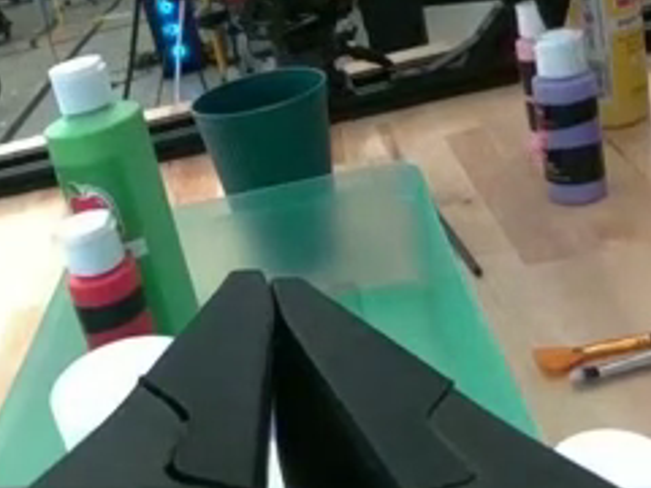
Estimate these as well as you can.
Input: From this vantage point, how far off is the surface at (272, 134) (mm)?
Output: roughly 527 mm
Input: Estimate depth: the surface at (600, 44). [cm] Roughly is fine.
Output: roughly 59 cm
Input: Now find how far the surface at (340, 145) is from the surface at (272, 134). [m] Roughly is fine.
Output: roughly 0.15 m
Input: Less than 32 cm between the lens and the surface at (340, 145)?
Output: no
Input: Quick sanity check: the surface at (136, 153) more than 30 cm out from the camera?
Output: yes
